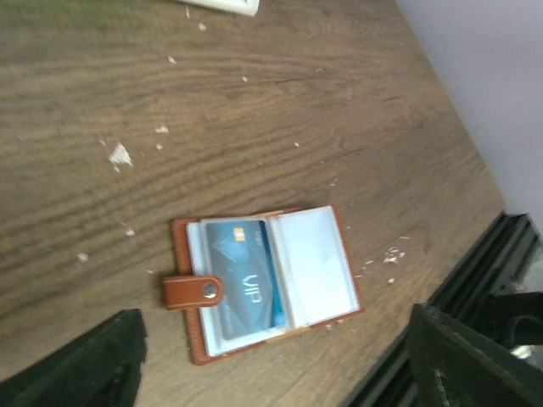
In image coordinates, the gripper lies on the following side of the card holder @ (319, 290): left.
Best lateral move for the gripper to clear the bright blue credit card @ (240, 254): right.
